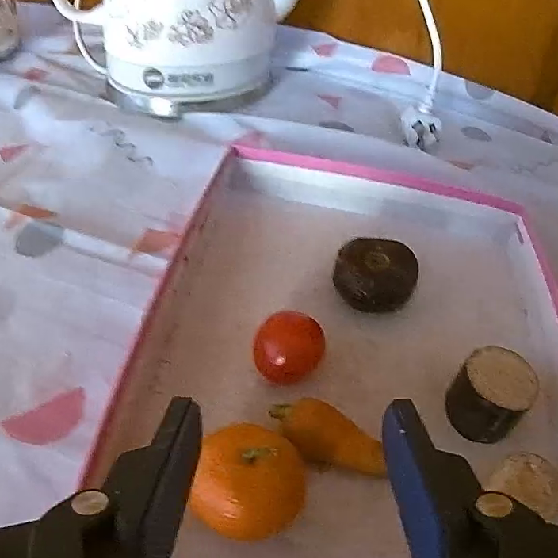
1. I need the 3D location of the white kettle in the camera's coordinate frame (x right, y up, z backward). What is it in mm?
-75, 199, -307
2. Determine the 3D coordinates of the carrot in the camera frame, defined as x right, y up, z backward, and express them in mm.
15, -56, -166
